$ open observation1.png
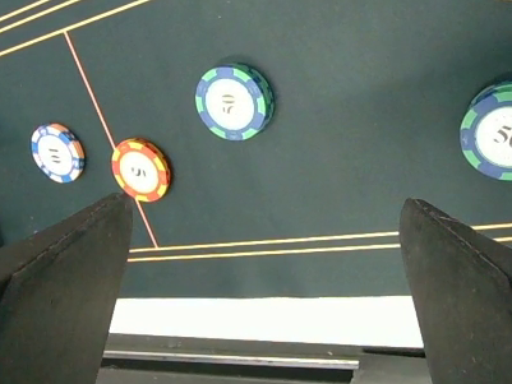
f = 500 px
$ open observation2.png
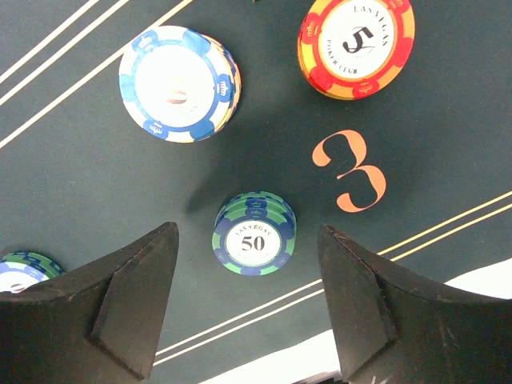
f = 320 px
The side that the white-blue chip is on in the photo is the left.
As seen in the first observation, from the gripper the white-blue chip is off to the left.
